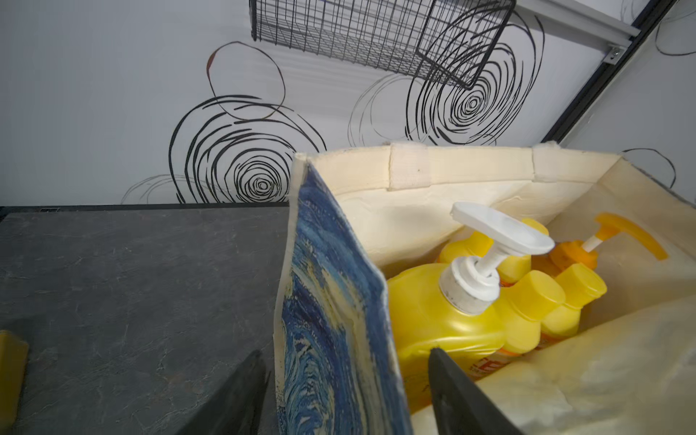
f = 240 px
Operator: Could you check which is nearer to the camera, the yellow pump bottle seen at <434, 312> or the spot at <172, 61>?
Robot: the yellow pump bottle seen at <434, 312>
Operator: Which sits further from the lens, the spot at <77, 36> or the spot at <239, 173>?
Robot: the spot at <239, 173>
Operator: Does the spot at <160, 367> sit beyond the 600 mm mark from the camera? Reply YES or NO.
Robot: NO
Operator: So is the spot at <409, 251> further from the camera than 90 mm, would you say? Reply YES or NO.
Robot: YES
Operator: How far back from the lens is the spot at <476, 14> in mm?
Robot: approximately 432 mm
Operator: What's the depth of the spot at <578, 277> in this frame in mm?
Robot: approximately 201 mm
